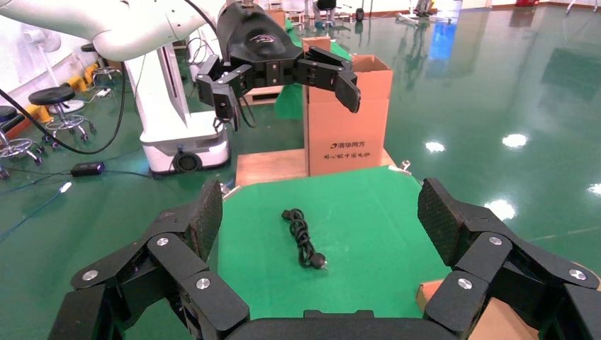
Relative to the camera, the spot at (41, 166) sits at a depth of 2.28 m.
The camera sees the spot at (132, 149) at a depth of 2.45 m.
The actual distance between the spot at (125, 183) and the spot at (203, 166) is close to 0.52 m.
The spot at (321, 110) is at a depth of 1.47 m.
